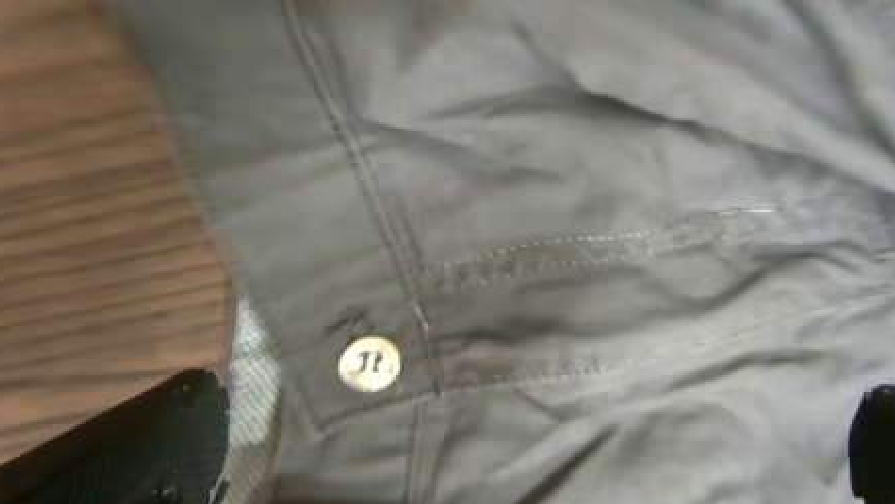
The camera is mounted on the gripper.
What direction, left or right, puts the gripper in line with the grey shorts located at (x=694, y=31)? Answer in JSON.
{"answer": "right"}
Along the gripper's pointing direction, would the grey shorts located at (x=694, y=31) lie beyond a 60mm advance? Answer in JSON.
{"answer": true}
